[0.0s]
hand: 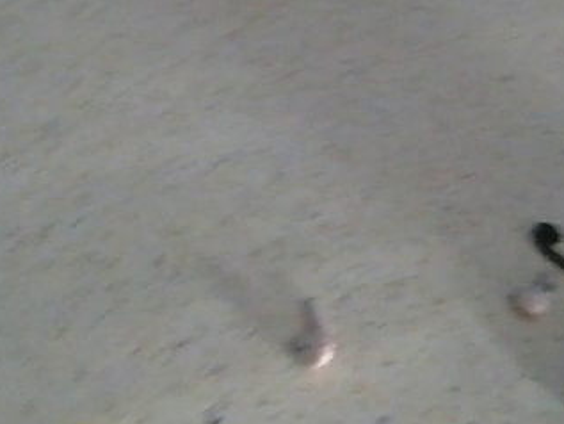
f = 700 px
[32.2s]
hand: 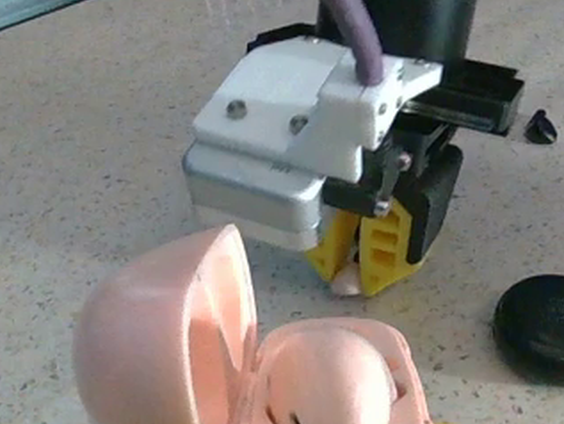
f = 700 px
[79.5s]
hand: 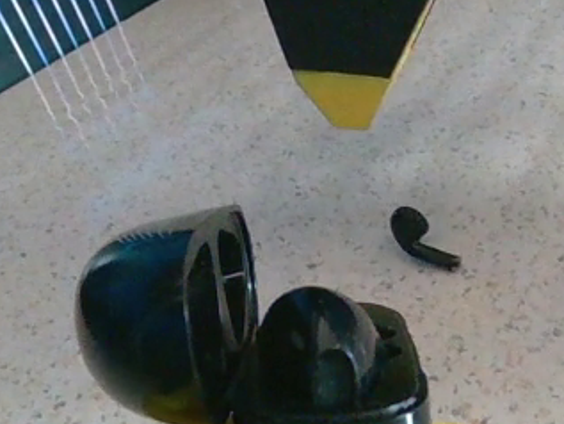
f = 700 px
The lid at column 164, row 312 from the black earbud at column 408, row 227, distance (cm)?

About 22.6 centimeters.

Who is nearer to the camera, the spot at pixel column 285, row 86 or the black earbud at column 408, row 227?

The black earbud at column 408, row 227.

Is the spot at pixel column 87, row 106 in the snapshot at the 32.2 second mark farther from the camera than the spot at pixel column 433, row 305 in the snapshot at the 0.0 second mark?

Yes.

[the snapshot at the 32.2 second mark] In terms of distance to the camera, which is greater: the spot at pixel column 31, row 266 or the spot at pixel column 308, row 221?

The spot at pixel column 31, row 266.

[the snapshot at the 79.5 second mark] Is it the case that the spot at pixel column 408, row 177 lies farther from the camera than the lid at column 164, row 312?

Yes.

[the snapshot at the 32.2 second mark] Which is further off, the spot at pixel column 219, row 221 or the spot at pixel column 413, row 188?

The spot at pixel column 413, row 188.

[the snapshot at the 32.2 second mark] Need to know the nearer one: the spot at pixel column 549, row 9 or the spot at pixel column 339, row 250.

The spot at pixel column 339, row 250.

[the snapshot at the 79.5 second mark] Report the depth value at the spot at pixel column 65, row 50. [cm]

About 66.2 centimeters.

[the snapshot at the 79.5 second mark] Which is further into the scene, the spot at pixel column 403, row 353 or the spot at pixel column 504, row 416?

The spot at pixel column 504, row 416.

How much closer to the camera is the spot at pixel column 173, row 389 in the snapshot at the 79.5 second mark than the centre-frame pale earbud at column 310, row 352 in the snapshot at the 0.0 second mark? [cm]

22.7 centimeters.

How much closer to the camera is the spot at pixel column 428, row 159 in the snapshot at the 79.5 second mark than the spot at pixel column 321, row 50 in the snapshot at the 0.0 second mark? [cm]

6.5 centimeters.

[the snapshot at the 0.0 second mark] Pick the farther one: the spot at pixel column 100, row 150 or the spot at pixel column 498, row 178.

The spot at pixel column 498, row 178.

